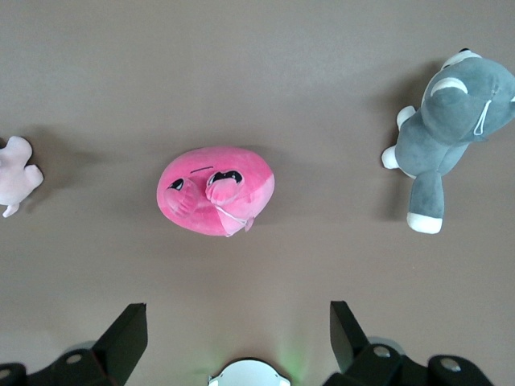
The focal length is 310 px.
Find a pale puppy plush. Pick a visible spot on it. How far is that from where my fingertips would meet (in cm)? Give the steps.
Where the fingertips would meet: at (238, 307), depth ≈ 16.4 cm
Pale puppy plush: at (20, 178), depth ≈ 54.4 cm
Forward = object depth - fingertip depth = 54.4 - 16.4 = 38.0 cm
Right of the fingertips ≈ -41.0 cm
Down from the fingertips ≈ -8.7 cm
Total distance = √(forward² + right² + down²) = √(38.0² + (-41.0)² + (-8.7)²) = 56.6 cm
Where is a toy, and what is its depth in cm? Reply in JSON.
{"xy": [213, 189], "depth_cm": 39.6}
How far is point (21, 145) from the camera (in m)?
0.544
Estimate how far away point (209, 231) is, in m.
0.497
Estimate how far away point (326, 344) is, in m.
0.702
